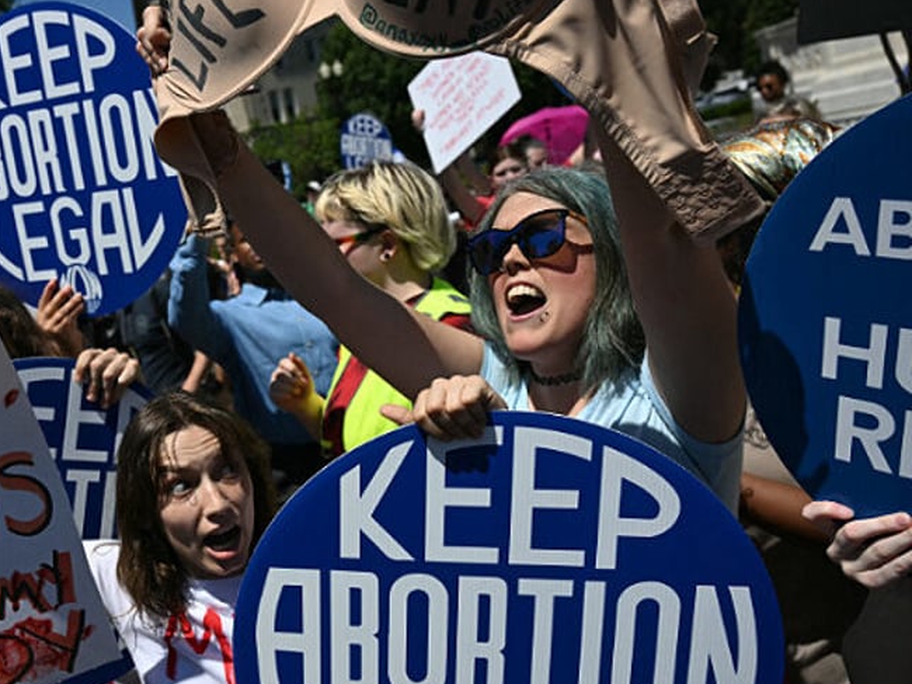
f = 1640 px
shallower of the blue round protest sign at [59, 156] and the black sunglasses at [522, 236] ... black sunglasses
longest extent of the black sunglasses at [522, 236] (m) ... 0.13
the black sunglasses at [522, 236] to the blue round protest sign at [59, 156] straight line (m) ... 0.87
